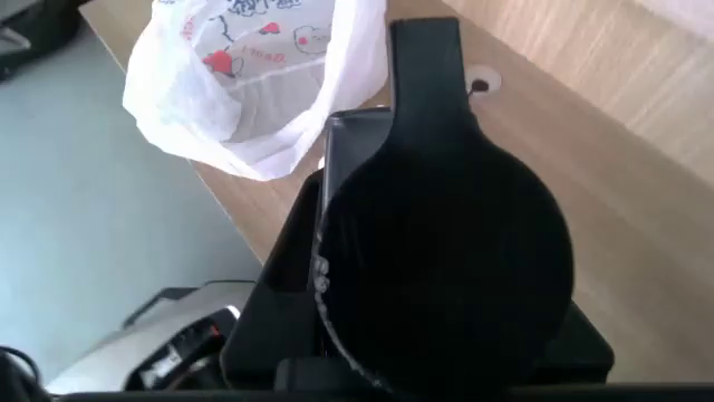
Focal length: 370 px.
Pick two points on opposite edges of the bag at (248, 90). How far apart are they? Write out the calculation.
Real size ≈ 30.7 cm
Opposite edges: (125, 90), (378, 90)
Size in the image = 378 − 125 = 253 px
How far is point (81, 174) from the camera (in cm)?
133.1
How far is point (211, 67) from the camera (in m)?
0.54
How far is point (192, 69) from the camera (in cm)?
46.5
